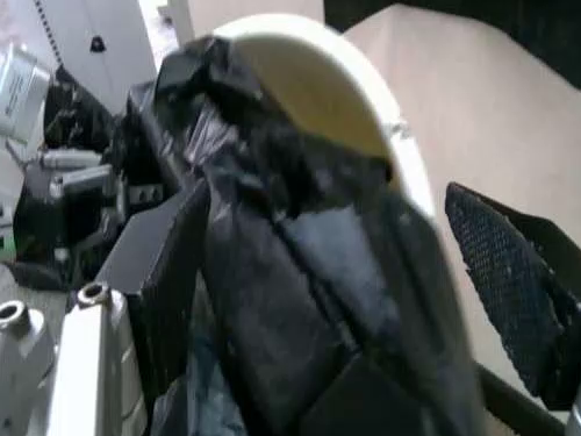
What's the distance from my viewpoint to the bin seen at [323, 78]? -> Estimated at 21.0 cm.
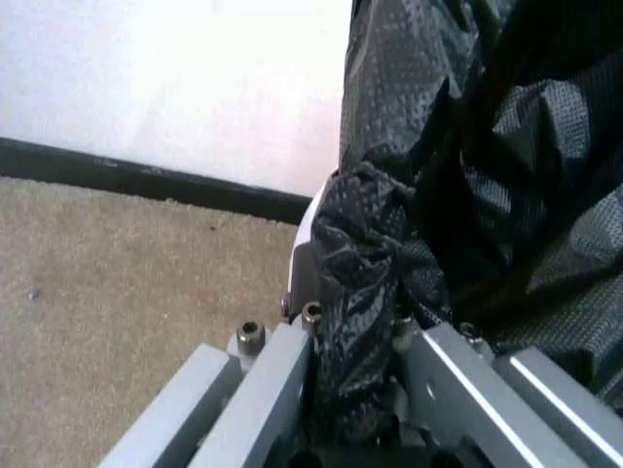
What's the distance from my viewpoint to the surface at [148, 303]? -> Estimated at 44.2 cm.
